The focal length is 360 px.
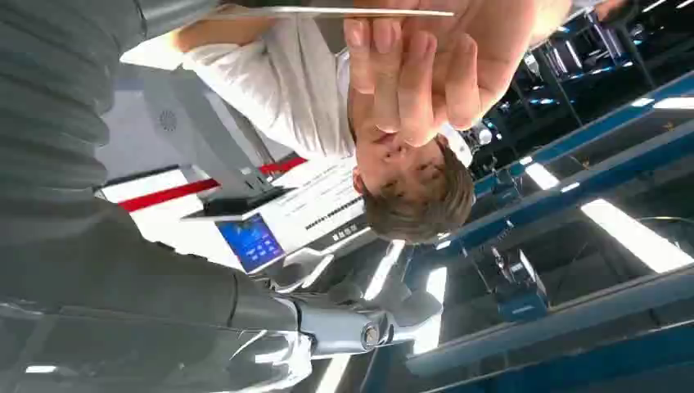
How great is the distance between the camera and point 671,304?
202.1 cm

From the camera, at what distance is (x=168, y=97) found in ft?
5.033

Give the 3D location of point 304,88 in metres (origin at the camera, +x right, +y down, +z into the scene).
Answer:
(-0.078, -0.199, 0.635)

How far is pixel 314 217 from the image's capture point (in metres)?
7.070

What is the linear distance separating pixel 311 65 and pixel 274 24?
103mm

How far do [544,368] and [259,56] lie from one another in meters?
2.512

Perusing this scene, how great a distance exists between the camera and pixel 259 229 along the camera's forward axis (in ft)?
19.764

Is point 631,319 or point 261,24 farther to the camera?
point 631,319

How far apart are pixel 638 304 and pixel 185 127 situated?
8.662 ft

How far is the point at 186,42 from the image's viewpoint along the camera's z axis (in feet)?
1.967

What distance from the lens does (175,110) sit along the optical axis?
5.033ft

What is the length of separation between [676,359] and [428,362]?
1.530 meters

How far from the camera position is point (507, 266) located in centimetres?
236.2

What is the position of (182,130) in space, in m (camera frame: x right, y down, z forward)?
(-0.725, -0.300, 1.546)

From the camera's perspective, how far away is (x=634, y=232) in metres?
2.583

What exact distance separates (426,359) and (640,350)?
1.406 metres

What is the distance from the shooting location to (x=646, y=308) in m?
2.047

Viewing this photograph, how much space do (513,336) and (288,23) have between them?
2524 millimetres

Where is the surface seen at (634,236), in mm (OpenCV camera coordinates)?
(2084, 270, 2542)

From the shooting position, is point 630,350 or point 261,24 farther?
point 630,350
